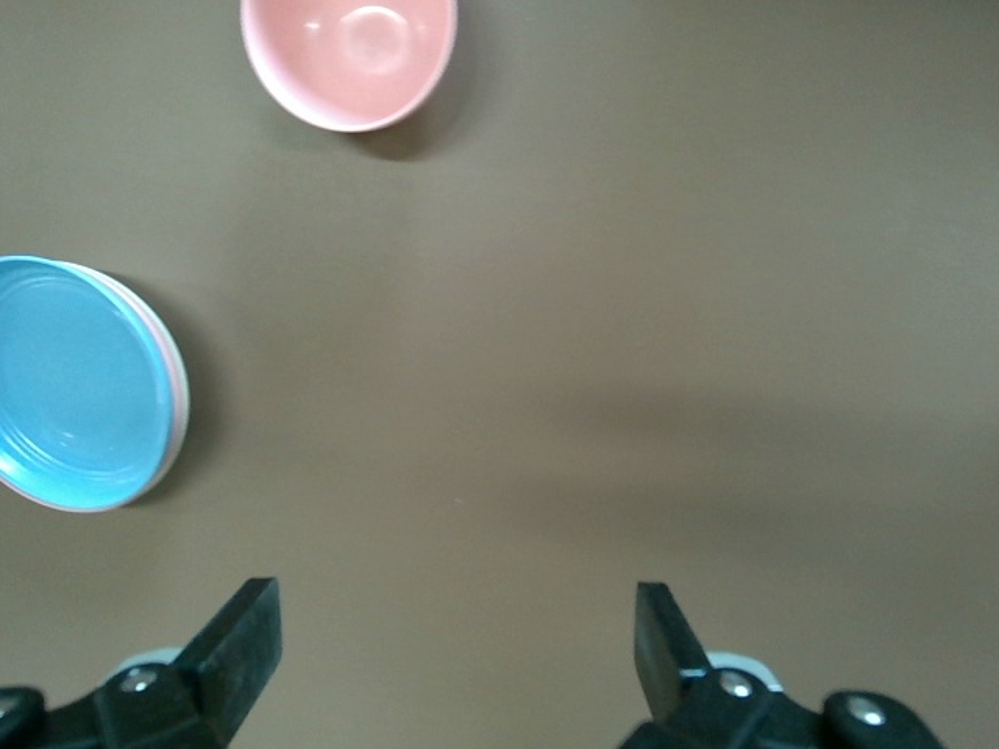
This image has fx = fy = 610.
I'd like the distance from the camera to the pink plate at (x=348, y=66).

About 41.9cm from the camera.

Which way is the pink plate at (x=348, y=66) from the fingertips, left or right, and how far?

From here, 9.4cm to the left.

I need the approach-axis distance from the fingertips to the blue plate at (x=88, y=428).

31.4cm more.

